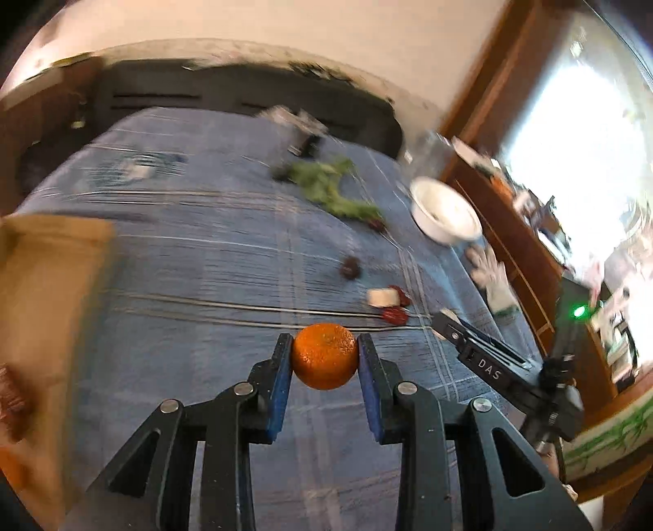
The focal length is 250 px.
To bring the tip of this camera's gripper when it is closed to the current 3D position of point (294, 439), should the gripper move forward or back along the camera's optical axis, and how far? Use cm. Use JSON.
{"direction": "forward", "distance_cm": 2.0}

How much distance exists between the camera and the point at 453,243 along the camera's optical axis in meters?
0.396

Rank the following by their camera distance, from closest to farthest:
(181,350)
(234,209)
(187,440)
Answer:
(187,440) → (181,350) → (234,209)

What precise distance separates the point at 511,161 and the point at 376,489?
1.333 metres

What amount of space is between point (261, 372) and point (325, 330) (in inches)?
1.38

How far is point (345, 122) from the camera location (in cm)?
111.5

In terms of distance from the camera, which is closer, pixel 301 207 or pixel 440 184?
pixel 301 207

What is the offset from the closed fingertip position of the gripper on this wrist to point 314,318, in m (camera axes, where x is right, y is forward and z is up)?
(-0.010, 0.097, -0.005)

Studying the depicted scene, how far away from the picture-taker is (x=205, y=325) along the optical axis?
184 millimetres

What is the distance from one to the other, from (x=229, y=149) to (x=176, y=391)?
39.0 cm

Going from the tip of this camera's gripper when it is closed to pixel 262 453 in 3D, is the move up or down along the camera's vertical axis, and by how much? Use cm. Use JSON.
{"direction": "down", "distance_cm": 8.7}

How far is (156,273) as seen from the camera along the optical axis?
19.2 cm

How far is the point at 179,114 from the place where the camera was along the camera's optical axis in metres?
0.419

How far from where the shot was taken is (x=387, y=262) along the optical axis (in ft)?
1.012

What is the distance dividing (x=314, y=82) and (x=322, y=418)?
1.348 m

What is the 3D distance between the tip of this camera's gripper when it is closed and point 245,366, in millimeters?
83

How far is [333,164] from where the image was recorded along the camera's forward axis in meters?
0.443

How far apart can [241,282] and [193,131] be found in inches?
15.22

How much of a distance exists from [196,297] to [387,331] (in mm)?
185

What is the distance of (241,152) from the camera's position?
38.4 cm

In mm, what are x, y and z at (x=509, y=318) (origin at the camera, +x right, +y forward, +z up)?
(315, 340, -73)

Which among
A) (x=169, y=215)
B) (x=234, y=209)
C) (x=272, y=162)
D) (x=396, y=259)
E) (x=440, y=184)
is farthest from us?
(x=440, y=184)

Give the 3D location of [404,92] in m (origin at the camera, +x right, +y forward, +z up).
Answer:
(0.474, 1.165, 1.104)

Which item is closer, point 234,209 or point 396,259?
point 234,209

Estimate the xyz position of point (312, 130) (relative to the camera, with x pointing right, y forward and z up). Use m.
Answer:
(-0.025, 0.422, 0.276)

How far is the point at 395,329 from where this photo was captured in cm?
25.1
